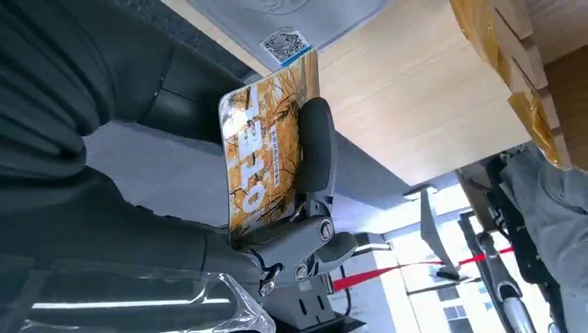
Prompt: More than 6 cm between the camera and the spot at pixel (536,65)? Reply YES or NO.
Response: YES.

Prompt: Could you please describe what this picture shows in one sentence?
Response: A black gripper is next to a flat orange item with large pale lettering, near a light wooden surface, with dark fabric-like folds on the left and a bright room in the background.

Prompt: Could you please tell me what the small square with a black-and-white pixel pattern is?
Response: A QR code

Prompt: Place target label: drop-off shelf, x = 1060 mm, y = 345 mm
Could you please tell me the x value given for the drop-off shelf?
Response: The x value for the drop-off shelf is 1060 mm.

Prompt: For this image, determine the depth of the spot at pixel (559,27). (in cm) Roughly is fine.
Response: About 14 cm.

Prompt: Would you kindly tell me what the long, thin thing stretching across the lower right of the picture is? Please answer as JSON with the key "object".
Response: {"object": "red strap"}

